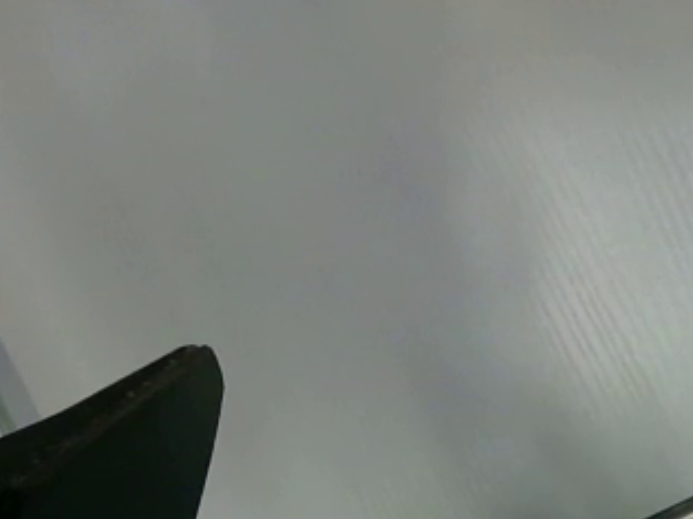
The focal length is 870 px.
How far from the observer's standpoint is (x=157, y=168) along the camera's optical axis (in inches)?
15.81

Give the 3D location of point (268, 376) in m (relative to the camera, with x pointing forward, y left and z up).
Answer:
(0.404, 0.035, -0.054)

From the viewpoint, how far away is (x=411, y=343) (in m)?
0.394

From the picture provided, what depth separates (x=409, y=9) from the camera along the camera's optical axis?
38.1 centimetres

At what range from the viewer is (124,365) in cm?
41.2

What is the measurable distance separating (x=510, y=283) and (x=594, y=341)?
4.7 centimetres

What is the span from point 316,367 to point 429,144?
0.114 metres

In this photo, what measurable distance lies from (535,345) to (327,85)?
150mm

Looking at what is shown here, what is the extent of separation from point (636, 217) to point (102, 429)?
0.315 metres

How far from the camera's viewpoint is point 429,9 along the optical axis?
38.0 centimetres

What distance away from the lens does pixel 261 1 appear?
1.276 ft

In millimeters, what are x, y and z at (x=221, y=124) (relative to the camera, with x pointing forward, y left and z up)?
(396, 55, 60)

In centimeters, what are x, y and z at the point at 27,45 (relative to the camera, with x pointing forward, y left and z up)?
(40.4, 14.1, 9.6)

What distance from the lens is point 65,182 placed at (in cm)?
40.7

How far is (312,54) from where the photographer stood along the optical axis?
1.274 ft

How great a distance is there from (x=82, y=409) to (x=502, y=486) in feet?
1.018

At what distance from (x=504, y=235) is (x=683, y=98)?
10.1cm

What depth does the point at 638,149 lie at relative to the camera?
0.374 metres
